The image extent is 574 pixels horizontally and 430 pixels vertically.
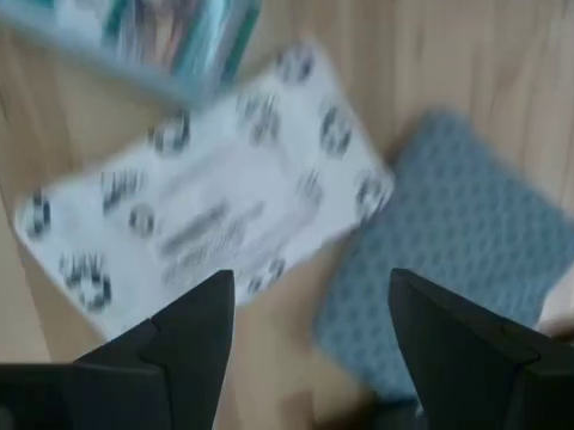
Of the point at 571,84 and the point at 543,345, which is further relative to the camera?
the point at 571,84

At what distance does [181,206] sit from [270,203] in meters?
0.05

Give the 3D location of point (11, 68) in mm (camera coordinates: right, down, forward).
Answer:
(-141, -75, 191)

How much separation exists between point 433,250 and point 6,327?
28.8cm

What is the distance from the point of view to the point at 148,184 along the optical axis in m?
0.20

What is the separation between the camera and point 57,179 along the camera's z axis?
21.2 centimetres

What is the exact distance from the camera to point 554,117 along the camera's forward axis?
36.6 cm

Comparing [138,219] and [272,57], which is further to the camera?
[272,57]

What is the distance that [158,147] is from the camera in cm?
19.7

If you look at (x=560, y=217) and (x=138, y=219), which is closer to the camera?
(x=138, y=219)

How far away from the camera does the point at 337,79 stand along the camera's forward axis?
26.7cm

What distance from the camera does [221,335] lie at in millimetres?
88

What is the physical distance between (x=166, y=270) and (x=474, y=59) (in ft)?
0.93

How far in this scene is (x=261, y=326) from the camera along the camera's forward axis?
0.29 m

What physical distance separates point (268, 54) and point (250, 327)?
0.634 feet

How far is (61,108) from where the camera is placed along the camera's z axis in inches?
8.05

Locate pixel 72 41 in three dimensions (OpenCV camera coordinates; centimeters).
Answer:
(-10.4, -8.4, 18.2)
